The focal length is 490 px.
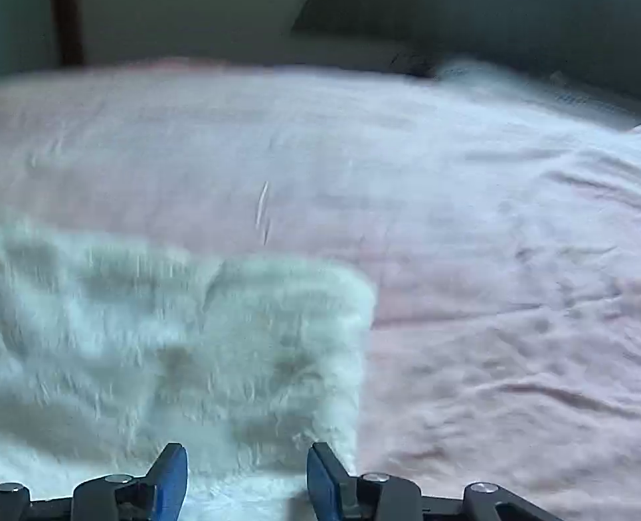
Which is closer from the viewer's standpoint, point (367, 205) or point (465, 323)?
point (465, 323)

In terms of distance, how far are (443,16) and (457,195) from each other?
1119 mm

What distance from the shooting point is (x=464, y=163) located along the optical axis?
0.428 meters

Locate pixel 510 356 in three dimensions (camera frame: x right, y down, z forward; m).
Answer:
(0.097, 0.045, 0.231)

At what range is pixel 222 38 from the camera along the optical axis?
1.465 meters

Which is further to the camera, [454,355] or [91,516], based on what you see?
[454,355]

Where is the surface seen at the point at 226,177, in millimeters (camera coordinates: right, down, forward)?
(-73, -66, 376)

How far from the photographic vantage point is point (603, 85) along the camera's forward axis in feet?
3.925

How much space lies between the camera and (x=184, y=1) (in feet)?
4.665

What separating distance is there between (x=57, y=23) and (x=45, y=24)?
2.08 inches

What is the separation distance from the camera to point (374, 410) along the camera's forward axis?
0.198m

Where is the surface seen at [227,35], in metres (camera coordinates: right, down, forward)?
(-0.275, -0.750, 1.459)

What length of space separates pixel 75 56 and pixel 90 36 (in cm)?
10.7

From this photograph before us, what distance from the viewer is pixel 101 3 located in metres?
1.452

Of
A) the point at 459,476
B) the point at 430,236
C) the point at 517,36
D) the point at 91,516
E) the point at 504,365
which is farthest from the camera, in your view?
the point at 517,36

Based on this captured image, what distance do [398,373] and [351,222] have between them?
0.447ft

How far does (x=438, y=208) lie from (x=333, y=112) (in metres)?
0.207

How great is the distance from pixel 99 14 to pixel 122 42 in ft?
0.492

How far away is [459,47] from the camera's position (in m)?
1.269

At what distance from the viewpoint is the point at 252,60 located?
4.872 ft

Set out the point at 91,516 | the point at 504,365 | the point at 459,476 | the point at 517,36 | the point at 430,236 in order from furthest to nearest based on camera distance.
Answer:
1. the point at 517,36
2. the point at 430,236
3. the point at 504,365
4. the point at 459,476
5. the point at 91,516

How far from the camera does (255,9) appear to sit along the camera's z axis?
1404mm
